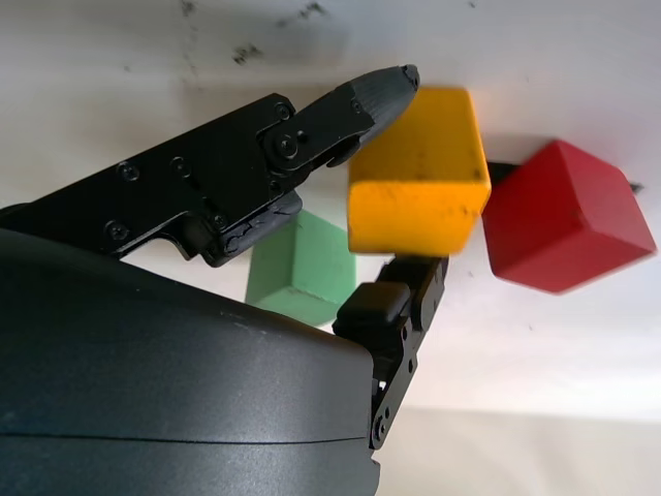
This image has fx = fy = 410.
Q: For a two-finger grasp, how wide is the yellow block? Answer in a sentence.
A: The breadth of the yellow block is about 4.8 cm.
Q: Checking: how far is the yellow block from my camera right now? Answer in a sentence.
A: Measured from the camera, the yellow block is 14.0 cm away.
